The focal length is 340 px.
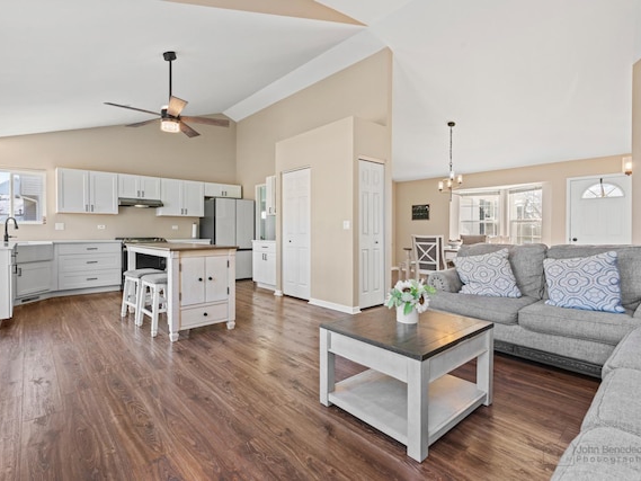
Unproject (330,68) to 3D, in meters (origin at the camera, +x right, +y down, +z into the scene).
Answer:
(0.15, -2.69, 5.37)

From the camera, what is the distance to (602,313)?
2.51 m

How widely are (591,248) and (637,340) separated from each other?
4.07ft

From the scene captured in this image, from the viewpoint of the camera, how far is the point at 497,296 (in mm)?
3117

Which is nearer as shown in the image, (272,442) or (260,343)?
(272,442)

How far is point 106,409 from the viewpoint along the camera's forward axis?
2016 mm

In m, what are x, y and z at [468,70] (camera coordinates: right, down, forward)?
(1.97, -2.28, 4.67)

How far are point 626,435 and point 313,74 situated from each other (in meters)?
5.75

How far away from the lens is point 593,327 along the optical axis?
2390 millimetres

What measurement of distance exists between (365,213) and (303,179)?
1202 mm

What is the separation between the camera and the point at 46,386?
229cm

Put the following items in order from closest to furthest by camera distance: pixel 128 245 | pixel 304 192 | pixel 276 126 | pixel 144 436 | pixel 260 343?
pixel 144 436
pixel 260 343
pixel 128 245
pixel 304 192
pixel 276 126

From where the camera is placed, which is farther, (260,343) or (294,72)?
(294,72)

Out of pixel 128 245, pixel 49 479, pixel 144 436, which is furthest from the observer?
pixel 128 245

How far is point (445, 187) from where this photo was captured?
6.45 m

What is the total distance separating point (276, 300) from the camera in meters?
5.29

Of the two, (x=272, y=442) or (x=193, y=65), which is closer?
(x=272, y=442)

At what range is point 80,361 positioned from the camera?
2736mm

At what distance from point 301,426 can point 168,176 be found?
6.44 metres

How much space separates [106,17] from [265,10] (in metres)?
1.48

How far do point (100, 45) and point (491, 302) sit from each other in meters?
4.32

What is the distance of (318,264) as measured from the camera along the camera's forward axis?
498 centimetres

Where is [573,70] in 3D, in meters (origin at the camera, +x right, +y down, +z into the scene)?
(3.10, -2.09, 4.34)
